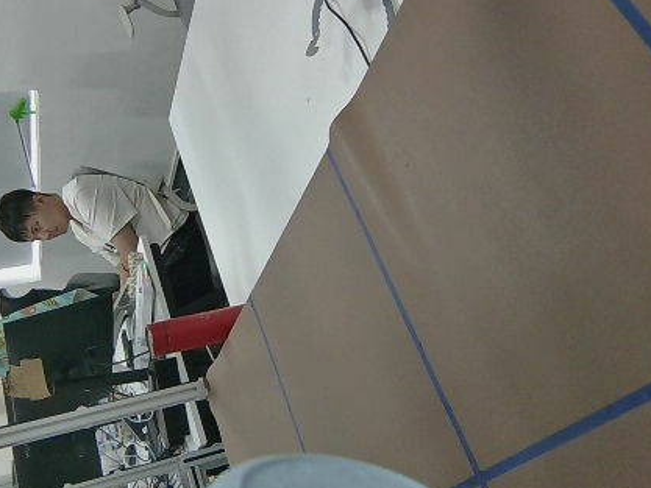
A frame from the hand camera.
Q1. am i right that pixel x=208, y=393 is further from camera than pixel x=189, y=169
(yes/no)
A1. no

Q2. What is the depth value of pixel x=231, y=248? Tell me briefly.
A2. Its depth is about 154.4 centimetres.

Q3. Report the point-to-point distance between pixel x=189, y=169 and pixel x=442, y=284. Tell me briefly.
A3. Approximately 113.2 centimetres.

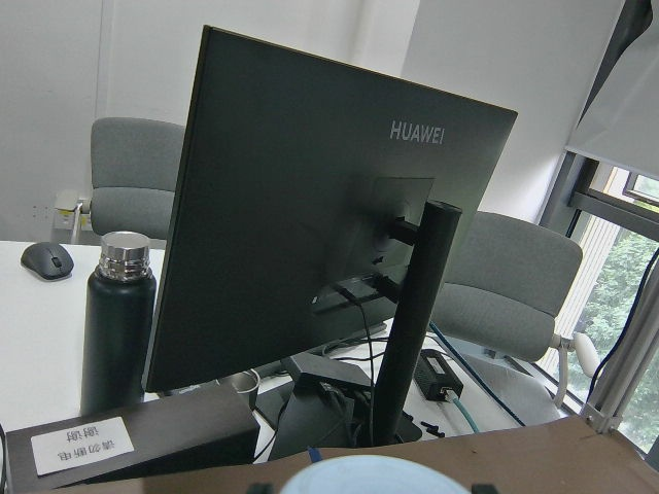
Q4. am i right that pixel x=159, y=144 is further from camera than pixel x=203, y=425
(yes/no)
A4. yes

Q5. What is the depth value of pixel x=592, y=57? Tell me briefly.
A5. Its depth is about 196.6 centimetres.

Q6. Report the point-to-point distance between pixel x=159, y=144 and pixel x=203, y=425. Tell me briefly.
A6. Approximately 140.2 centimetres.

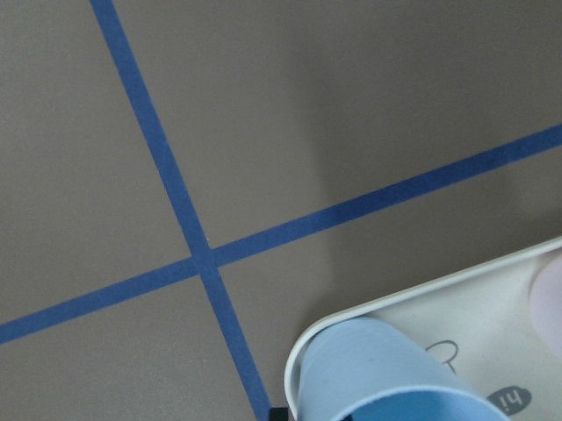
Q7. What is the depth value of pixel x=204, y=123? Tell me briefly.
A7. Its depth is about 20.0 centimetres.

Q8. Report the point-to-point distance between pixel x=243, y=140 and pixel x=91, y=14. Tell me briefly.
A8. Approximately 9.4 centimetres.

